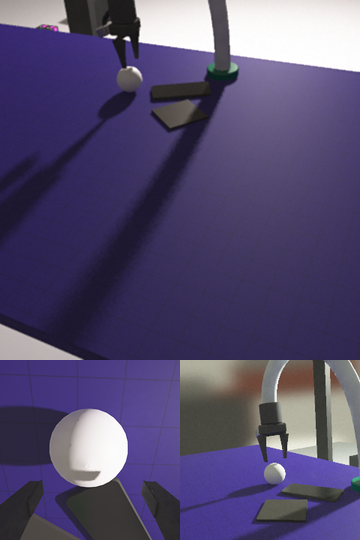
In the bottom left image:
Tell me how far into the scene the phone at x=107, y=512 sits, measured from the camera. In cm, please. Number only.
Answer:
18.5
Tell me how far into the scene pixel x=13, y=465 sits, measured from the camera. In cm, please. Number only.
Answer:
16.9
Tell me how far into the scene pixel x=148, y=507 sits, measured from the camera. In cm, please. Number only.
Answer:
19.2
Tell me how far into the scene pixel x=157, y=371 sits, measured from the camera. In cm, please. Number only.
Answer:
13.0
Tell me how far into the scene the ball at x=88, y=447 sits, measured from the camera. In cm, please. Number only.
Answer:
9.1
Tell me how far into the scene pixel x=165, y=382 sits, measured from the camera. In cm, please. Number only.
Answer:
13.3
